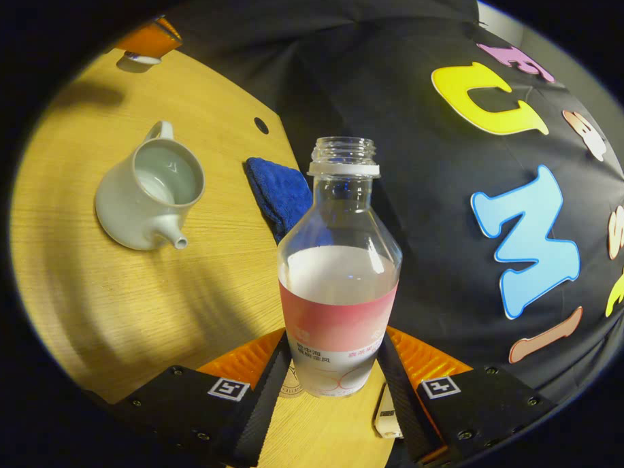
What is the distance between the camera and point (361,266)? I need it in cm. 7.6cm
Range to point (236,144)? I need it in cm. 32.3cm
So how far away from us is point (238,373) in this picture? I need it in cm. 7.6cm
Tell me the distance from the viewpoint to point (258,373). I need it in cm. 8.0cm
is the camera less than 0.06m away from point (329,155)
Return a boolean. False
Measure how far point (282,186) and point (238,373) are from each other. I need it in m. 0.304m
